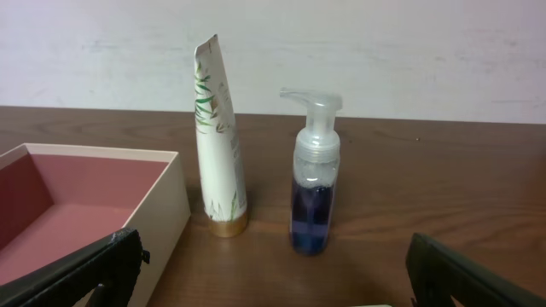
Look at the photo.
Would you say the point at (402, 199) lies more than 20 cm from where the camera is?
Answer:
Yep.
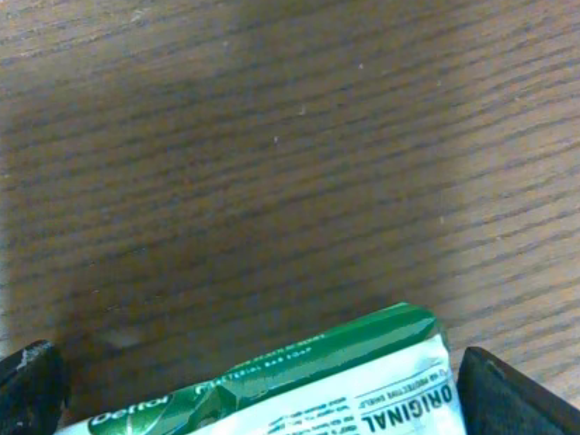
Would you say the point at (523, 104) lies more than 20 cm from where the camera is?
Answer:
Nope.
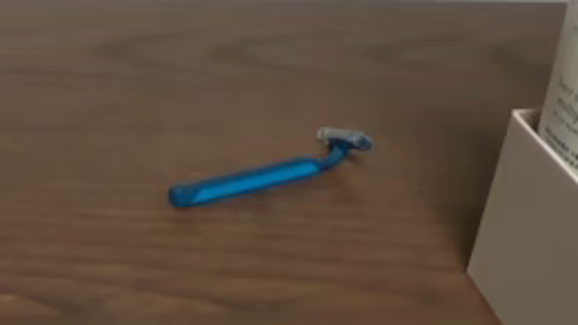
Would you say the point at (556, 257) lies more than 10 cm from where the camera is?
Answer:
Yep.
